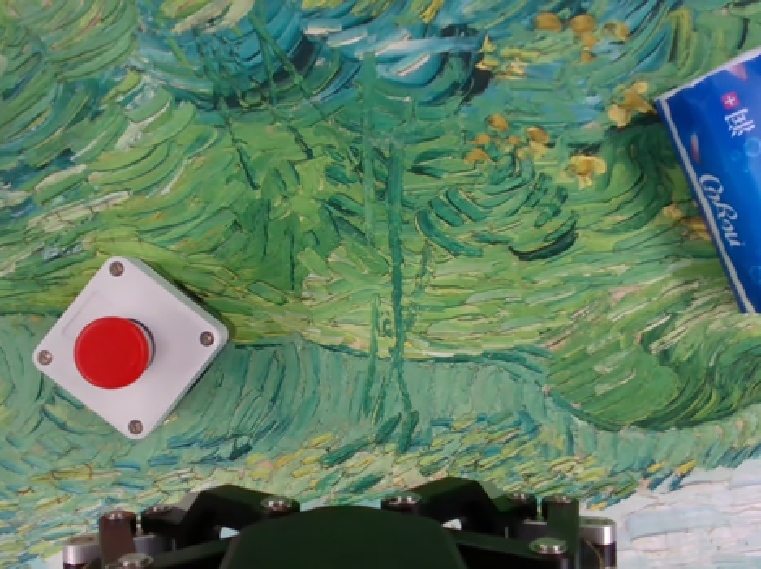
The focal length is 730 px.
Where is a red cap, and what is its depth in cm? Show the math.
Pixel: (114, 341)
Edge pixels: (75, 352), (151, 352)
Size in pixels = 151 - 75 = 76 px
Real size: about 3.5 cm
Distance from the camera = focal length * real size / size in pixels = 730 * 3.5 / 76 = 33.6 cm
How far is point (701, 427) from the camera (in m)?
0.45
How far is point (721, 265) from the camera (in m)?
0.45
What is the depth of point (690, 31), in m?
0.45
